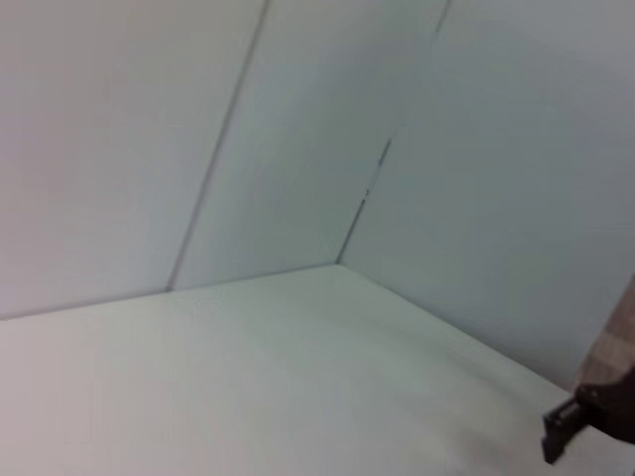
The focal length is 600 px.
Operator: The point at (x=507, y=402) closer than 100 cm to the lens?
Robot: Yep
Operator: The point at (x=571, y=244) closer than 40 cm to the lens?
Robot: Nope
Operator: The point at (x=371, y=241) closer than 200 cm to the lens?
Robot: Yep
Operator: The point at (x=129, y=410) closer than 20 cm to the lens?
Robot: Nope
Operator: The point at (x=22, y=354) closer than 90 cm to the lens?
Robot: Yep
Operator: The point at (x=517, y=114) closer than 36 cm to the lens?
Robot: Nope
